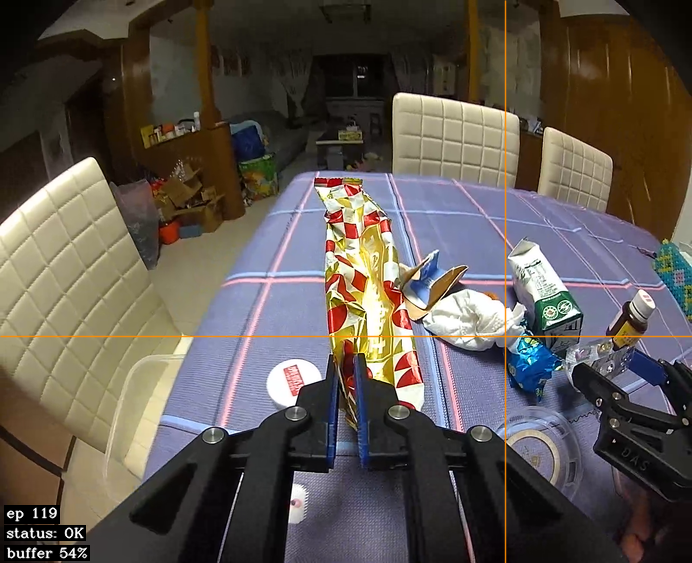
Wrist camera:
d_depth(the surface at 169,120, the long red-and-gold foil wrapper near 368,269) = 59.9 in.
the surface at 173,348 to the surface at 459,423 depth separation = 16.4 in.
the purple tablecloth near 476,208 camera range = 16.4 in.
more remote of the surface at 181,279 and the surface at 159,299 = The surface at 181,279.
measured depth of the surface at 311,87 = 174.1 in.
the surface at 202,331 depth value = 8.8 in.
